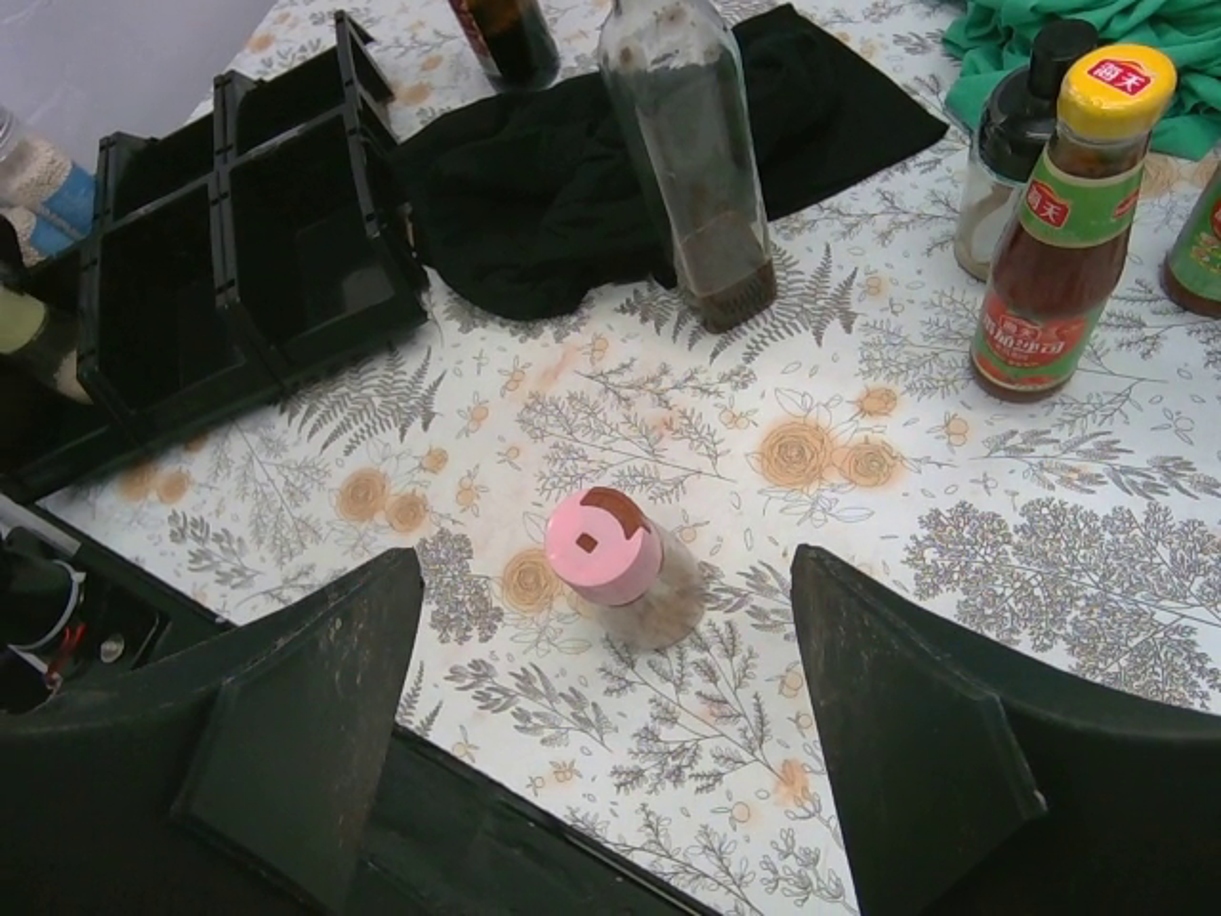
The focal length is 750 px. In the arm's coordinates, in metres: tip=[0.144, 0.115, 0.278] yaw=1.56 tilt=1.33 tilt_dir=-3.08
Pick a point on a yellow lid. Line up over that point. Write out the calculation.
Yellow lid: at (1117, 90)
Spot straight below the gripper: (770, 719)
Error right in the picture ≈ 0.154 m
Error up in the picture ≈ 0.174 m
Picture right, in the arm's axes = (cos(yaw), sin(yaw)) = (cos(1.56), sin(1.56)) = (0.011, 1.000)
Picture up, in the arm's axes = (-sin(yaw), cos(yaw)) = (-1.000, 0.011)
Move = error right × picture right + error up × picture up = 0.154 × (0.011, 1.000) + 0.174 × (-1.000, 0.011) = (-0.172, 0.156) m
Target = tip + move = (0.144, 0.115) + (-0.172, 0.156) = (-0.028, 0.271) m
Length of the move = √((-0.172)² + 0.156²) = 0.232 m
Lined up already (within 0.02 m)? 0.232 ≥ 0.02, so no
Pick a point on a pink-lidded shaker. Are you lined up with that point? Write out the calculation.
Pink-lidded shaker: at (617, 558)
Spot straight below the gripper: (770, 719)
Error right in the picture ≈ -0.047 m
Error up in the picture ≈ 0.057 m
Picture right, in the arm's axes = (cos(yaw), sin(yaw)) = (cos(1.56), sin(1.56)) = (0.011, 1.000)
Picture up, in the arm's axes = (-sin(yaw), cos(yaw)) = (-1.000, 0.011)
Move = error right × picture right + error up × picture up = -0.047 × (0.011, 1.000) + 0.057 × (-1.000, 0.011) = (-0.058, -0.046) m
Target = tip + move = (0.144, 0.115) + (-0.058, -0.046) = (0.086, 0.069) m
Length of the move = √((-0.058)² + (-0.046)²) = 0.074 m
Lined up (within 0.02 m)? 0.074 ≥ 0.02, so no
